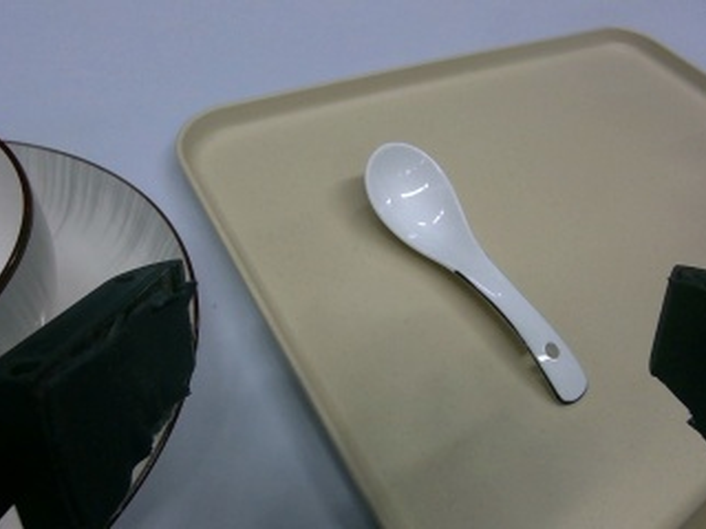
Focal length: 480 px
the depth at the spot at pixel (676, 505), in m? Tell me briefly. About 0.165 metres.
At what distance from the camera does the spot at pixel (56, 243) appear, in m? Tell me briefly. Around 0.189 metres.
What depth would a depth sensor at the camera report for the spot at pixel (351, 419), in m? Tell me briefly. About 0.170 metres.
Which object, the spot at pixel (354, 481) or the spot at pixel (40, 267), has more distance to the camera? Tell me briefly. The spot at pixel (354, 481), I'd say.
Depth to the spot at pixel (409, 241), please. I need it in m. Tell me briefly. Roughly 0.214 metres from the viewpoint.
